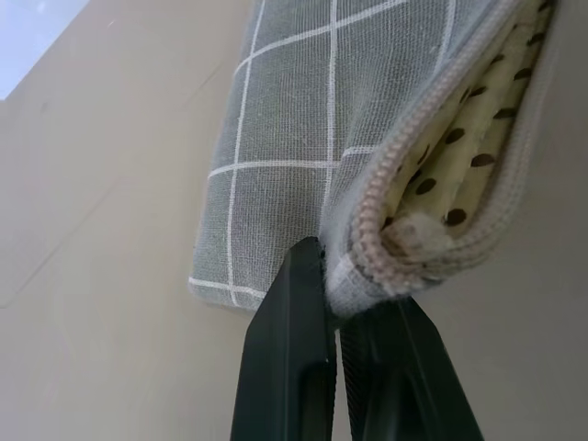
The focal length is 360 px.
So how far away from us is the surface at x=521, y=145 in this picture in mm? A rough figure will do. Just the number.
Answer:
67
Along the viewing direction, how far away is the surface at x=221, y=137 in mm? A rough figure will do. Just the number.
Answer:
134
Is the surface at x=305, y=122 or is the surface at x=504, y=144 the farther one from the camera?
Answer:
surface at x=305, y=122
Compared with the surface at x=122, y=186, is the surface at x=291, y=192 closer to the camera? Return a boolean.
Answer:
True
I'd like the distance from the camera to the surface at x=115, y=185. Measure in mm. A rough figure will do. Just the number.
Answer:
208
